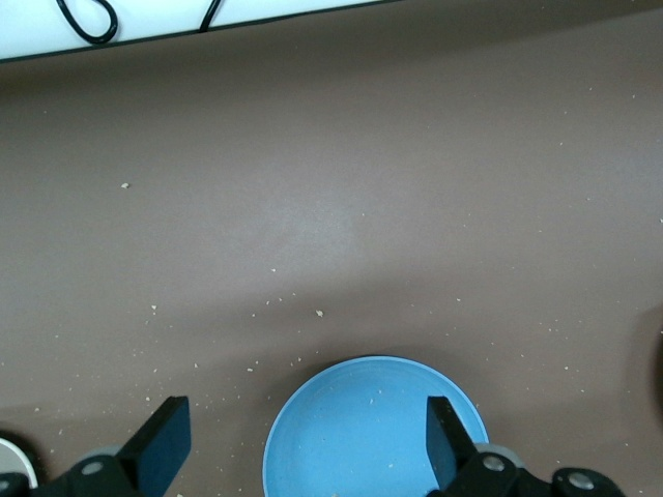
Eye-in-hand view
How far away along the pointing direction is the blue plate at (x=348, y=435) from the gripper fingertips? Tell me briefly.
About 188 millimetres.
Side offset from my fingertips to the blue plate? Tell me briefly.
22 millimetres to the right, roughly.
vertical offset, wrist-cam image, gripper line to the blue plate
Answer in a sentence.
Nudge it 120 millimetres down.
